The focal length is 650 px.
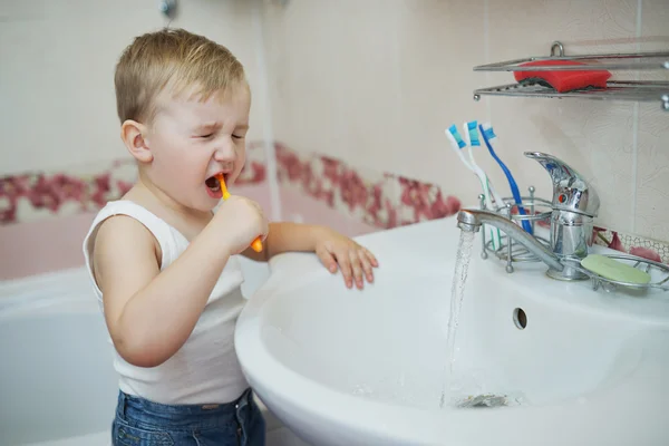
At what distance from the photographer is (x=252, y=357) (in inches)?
24.6

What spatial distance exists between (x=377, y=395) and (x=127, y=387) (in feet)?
1.23

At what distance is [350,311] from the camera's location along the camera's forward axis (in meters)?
0.86

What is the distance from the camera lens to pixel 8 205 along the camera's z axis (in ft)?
5.50

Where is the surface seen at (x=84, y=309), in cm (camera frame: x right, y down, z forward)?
(-60, 21, 156)

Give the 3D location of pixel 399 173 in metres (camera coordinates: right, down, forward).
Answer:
(0.12, -0.09, 1.22)

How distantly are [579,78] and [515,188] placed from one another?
0.57 feet

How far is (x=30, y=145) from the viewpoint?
1.66 m

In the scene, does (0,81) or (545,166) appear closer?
(545,166)

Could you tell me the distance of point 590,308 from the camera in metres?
0.66

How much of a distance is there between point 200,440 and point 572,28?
28.3 inches

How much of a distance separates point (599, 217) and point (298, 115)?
1010 millimetres

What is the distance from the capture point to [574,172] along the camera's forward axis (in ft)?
2.37

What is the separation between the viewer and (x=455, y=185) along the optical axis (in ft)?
3.43

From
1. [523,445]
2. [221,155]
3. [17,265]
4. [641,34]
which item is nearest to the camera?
[523,445]

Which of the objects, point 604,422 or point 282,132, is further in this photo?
point 282,132

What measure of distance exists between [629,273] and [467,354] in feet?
0.77

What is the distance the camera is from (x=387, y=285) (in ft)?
2.84

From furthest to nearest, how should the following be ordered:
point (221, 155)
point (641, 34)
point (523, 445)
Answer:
1. point (221, 155)
2. point (641, 34)
3. point (523, 445)

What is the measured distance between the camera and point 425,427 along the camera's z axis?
18.8 inches

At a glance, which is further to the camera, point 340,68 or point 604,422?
point 340,68

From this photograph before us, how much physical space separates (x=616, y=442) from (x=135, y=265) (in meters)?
0.54

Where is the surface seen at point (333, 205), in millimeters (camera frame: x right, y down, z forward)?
(-1, -41, 1561)
